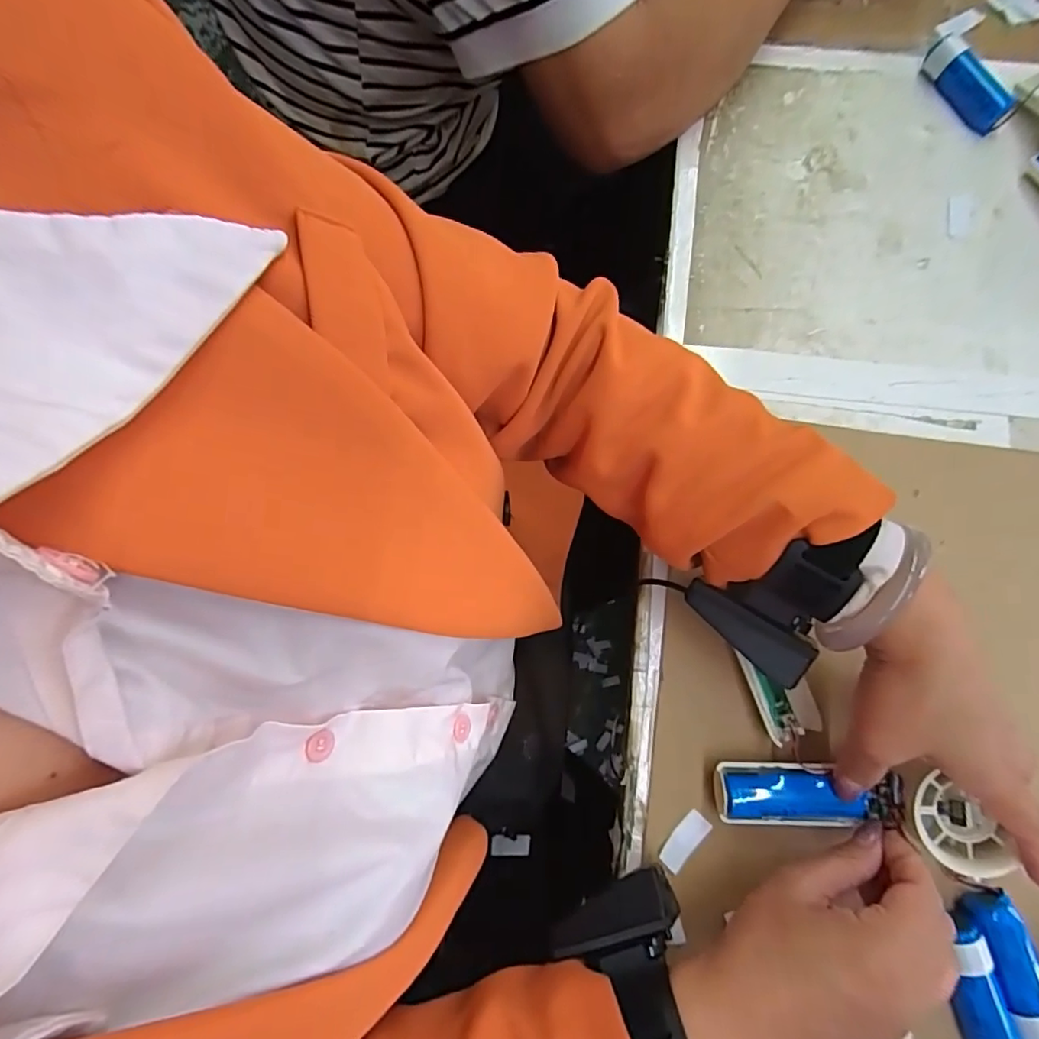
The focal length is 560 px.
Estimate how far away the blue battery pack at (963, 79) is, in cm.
41.8
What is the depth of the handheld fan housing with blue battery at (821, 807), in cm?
31.1
